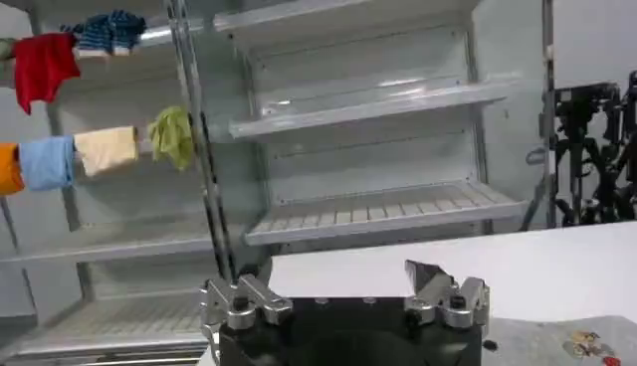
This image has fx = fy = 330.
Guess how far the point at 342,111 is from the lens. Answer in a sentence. I'd say 101.4 centimetres.
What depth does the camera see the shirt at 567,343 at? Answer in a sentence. It's 34.8 centimetres away.
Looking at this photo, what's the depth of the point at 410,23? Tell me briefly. 129.9 centimetres or so.
